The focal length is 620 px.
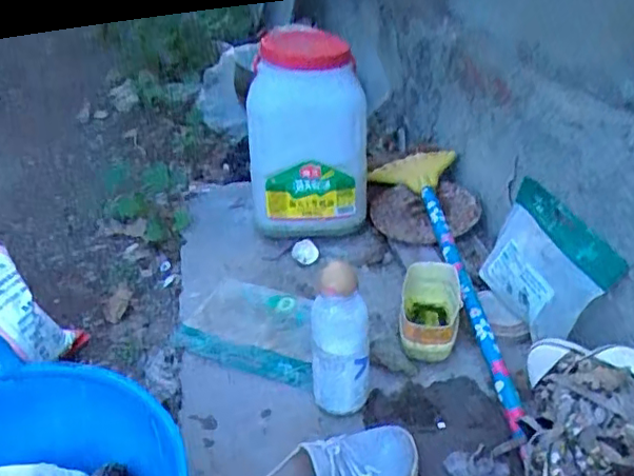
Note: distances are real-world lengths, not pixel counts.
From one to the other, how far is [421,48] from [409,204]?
43.7cm

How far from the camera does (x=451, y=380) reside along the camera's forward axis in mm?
798

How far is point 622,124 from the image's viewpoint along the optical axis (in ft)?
2.379

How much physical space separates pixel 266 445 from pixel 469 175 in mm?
636

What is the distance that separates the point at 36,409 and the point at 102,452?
0.288 ft

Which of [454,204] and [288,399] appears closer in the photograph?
[288,399]

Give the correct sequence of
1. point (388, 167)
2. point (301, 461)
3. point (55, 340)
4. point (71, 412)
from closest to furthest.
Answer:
point (301, 461), point (71, 412), point (55, 340), point (388, 167)

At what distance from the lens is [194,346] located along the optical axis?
0.848m

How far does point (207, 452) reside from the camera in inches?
27.74

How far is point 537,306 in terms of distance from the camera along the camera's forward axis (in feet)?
2.658

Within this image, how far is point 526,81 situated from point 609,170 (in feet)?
0.857

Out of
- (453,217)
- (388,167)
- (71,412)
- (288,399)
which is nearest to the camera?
(71,412)

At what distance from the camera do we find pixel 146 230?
1.133 metres

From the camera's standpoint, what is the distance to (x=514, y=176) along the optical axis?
99.1 centimetres

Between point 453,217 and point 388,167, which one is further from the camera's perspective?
point 388,167

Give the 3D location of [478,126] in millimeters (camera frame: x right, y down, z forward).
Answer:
(292, -201, 1127)

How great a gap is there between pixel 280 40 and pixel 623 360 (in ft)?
2.192

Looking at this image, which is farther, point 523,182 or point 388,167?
point 388,167

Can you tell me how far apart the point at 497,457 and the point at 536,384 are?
0.377ft

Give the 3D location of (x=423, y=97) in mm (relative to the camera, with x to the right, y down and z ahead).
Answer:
(238, -313, 1390)

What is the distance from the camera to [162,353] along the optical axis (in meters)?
0.917

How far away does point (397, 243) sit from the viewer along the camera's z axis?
1.055 m

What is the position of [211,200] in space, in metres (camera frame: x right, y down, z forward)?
(-0.214, -0.076, 1.265)
